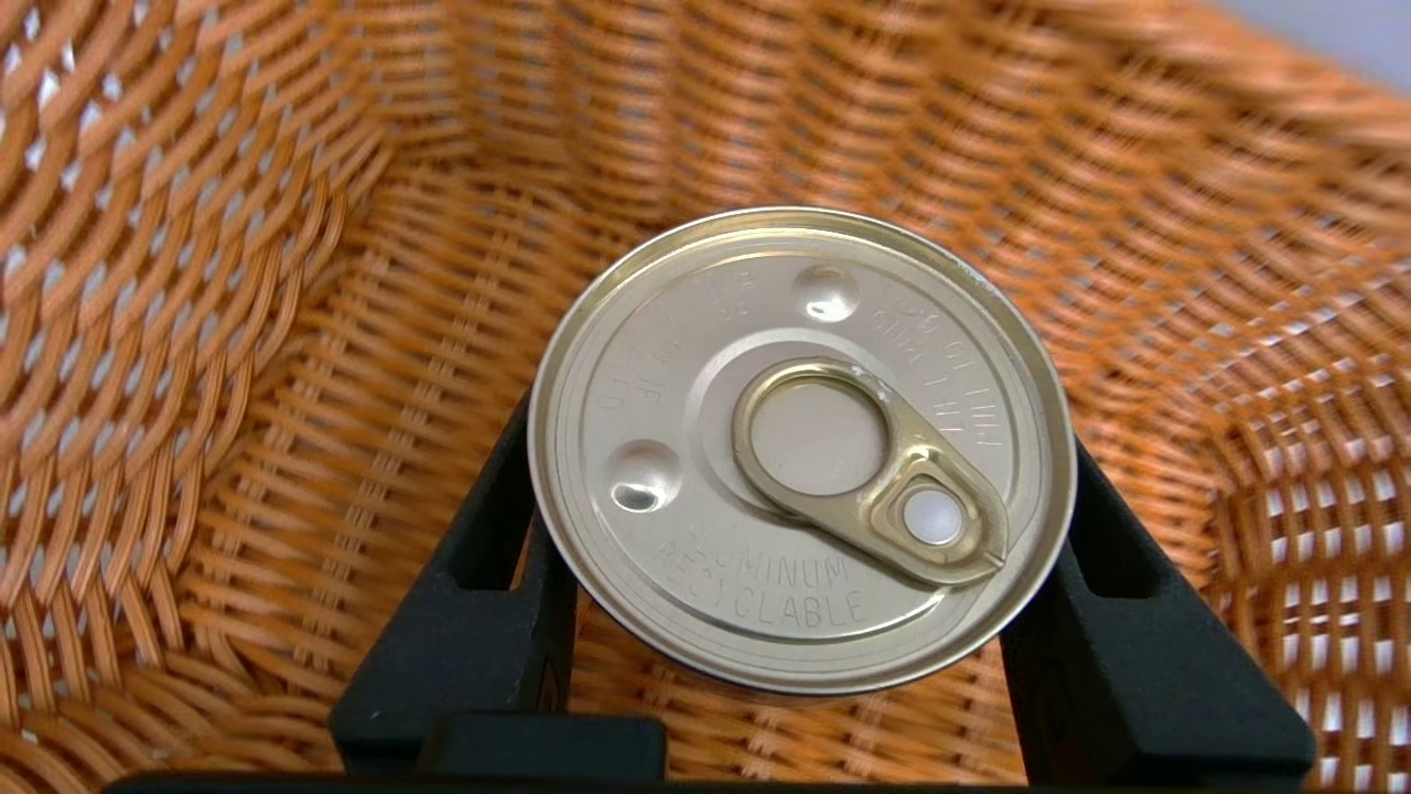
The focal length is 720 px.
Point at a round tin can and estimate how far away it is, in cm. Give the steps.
Pixel: (776, 293)
Edges: (529, 451), (1074, 451)
Apparent span = 1074 - 529 = 545 px
Real span ≈ 6.7 cm
Distance from the camera = focal length * real span / apparent span = 720 * 6.7 / 545 = 8.9 cm
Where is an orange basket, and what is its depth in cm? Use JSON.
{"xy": [331, 185], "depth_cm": 15.5}
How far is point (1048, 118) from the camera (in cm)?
13.3
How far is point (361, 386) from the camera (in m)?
0.155
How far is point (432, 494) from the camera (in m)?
0.152
